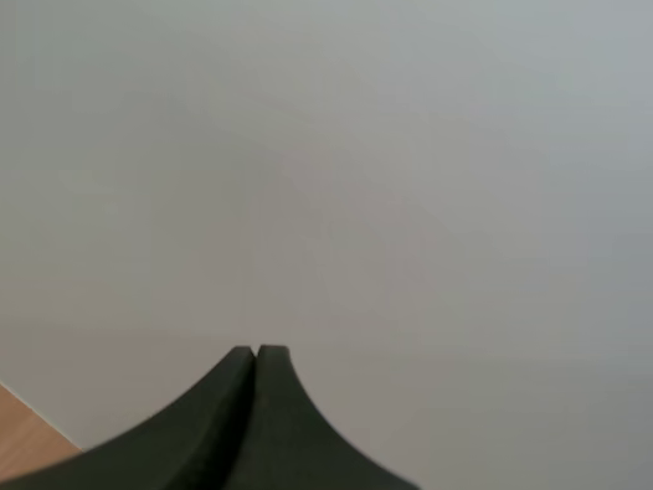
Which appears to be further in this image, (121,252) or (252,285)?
(121,252)

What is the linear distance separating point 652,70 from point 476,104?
3.64 inches

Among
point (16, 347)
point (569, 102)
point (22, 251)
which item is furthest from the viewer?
point (16, 347)

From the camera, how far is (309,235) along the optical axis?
1.115ft

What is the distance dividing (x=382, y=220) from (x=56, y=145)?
0.263 metres

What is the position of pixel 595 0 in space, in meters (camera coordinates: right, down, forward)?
(0.144, -0.131, 0.256)

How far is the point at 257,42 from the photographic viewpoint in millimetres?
304

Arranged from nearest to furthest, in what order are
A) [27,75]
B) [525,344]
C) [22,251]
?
[525,344] → [27,75] → [22,251]

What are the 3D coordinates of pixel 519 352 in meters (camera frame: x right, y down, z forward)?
(0.130, 0.073, 0.329)

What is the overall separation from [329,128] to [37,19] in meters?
0.232

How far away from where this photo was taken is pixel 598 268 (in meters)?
0.299

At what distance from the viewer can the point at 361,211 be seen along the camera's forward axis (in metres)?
0.324

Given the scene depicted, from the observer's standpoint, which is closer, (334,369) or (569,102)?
(569,102)

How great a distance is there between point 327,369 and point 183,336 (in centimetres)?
12.6

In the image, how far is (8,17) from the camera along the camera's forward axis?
13.56 inches

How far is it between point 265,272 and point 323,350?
7.5cm

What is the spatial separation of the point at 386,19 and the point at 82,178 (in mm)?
260

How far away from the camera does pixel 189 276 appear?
379 millimetres

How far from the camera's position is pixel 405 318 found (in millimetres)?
342

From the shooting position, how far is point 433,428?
36.8 centimetres

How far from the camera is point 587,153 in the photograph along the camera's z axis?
11.03 inches

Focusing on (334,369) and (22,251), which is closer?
(334,369)

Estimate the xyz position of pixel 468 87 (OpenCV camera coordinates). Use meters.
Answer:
(0.084, -0.093, 0.284)
